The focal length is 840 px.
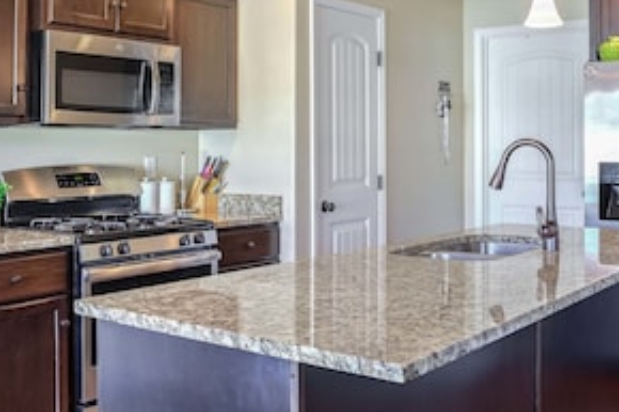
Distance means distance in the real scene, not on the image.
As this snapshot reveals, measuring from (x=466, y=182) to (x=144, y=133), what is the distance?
240 cm

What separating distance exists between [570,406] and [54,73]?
2.37 m

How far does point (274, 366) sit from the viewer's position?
164 cm

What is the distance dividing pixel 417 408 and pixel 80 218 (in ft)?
7.68

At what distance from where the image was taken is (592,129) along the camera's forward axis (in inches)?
175

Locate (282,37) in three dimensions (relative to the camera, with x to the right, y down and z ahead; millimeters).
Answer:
(-135, -874, 4312)

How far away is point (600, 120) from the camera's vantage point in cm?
443

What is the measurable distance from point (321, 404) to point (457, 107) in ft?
14.0

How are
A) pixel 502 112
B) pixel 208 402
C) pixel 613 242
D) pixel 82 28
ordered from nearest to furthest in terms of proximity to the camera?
pixel 208 402 → pixel 613 242 → pixel 82 28 → pixel 502 112

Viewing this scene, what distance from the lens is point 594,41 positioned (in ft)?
15.3

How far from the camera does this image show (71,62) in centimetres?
355

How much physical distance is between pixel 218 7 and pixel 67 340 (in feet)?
6.10

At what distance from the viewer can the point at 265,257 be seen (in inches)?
166

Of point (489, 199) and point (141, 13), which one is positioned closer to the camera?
point (141, 13)

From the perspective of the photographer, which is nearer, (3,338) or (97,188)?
(3,338)

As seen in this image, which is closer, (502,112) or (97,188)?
(97,188)

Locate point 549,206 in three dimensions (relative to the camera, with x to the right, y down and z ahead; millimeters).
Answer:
(834, -1, 2875)

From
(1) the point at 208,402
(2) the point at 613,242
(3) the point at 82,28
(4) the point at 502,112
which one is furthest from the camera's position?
(4) the point at 502,112

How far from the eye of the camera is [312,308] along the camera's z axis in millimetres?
1861

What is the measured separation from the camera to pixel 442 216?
557 cm

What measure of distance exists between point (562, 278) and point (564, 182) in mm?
3338

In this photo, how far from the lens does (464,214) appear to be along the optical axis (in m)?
5.80

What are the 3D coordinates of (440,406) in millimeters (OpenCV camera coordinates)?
(317, 479, 2027)
